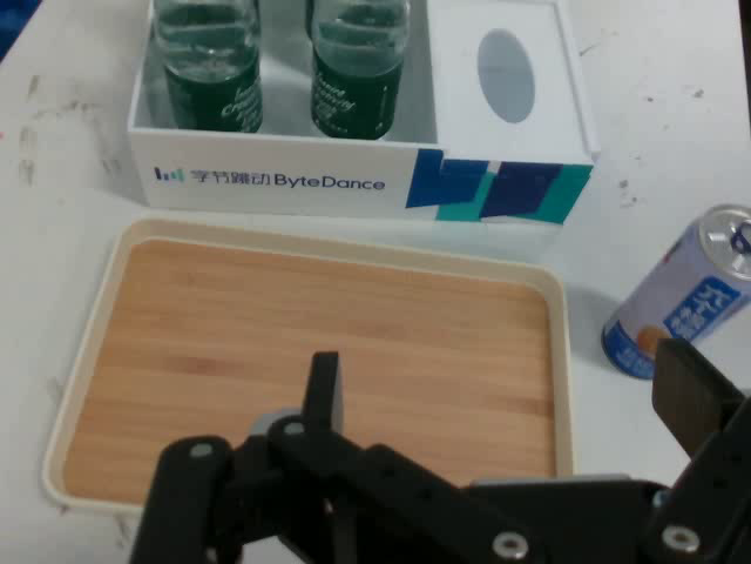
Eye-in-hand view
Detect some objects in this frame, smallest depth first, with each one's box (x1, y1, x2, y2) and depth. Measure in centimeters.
1. blue beverage can: [602, 206, 751, 380]; 37.1 cm
2. green water bottle: [154, 0, 263, 133]; 42.0 cm
3. green water bottle: [311, 0, 410, 140]; 43.2 cm
4. wooden tray: [43, 220, 574, 512]; 46.1 cm
5. white ByteDance box: [128, 0, 600, 223]; 47.3 cm

